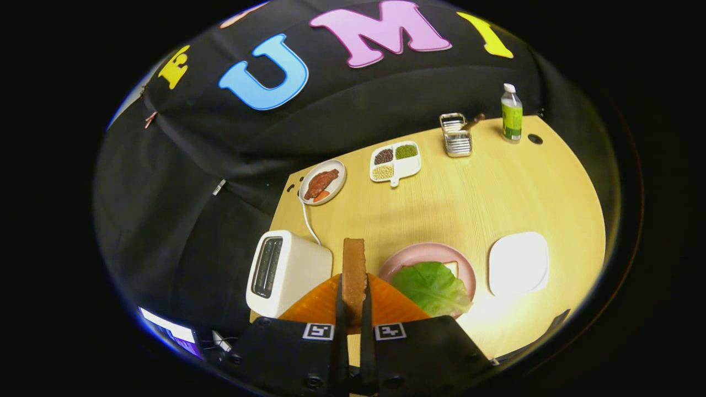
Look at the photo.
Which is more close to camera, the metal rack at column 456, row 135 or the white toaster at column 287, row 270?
The white toaster.

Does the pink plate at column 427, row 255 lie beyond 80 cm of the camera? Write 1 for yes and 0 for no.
0

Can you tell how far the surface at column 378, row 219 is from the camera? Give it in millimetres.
Approx. 456 mm.

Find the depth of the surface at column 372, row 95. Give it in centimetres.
Approx. 48 cm.

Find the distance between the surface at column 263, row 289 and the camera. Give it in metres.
Approx. 0.28 m.

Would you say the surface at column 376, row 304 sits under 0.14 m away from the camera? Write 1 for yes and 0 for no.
1

